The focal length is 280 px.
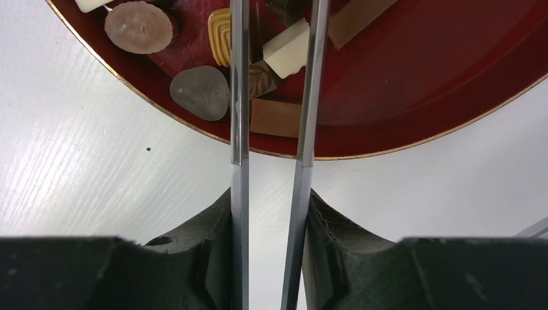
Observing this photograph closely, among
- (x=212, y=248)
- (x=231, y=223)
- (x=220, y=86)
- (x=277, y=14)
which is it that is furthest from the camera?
(x=220, y=86)

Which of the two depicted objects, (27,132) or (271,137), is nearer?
(271,137)

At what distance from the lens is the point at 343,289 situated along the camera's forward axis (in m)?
0.058

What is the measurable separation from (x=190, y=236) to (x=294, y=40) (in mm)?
104

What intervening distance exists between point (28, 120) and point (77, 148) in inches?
1.37

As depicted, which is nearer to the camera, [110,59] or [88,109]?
[110,59]

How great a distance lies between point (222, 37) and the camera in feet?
0.443

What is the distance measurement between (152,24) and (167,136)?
0.249 ft

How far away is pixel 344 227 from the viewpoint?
3.40 inches

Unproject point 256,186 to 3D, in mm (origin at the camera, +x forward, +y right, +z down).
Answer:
(212, -12, 23)

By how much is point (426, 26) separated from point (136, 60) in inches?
6.42

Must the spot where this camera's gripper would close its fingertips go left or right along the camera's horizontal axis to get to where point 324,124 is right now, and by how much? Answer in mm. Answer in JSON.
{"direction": "right", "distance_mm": 35}

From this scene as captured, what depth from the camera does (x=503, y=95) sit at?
151mm

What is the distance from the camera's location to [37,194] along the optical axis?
0.219 m

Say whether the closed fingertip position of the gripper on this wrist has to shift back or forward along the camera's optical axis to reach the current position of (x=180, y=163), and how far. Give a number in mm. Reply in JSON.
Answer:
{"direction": "forward", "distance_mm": 54}

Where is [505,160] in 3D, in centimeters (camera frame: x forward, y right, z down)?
(19.7, 16.6, 0.3)

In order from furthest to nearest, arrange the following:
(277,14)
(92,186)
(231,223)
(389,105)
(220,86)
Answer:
(92,186), (389,105), (220,86), (277,14), (231,223)

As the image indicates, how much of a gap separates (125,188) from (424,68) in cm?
22.4

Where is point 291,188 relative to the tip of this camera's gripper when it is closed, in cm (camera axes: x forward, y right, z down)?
(6.2, 1.6, 0.8)

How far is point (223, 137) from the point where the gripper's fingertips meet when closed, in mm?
41

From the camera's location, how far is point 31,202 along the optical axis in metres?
0.223

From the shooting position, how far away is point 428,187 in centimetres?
21.0

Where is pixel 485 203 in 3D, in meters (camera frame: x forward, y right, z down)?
(0.216, 0.166, 0.037)

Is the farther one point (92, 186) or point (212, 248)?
point (92, 186)

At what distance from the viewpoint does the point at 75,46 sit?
16.6 centimetres

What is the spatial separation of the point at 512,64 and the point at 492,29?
23 millimetres

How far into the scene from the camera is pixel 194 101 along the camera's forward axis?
15.9cm
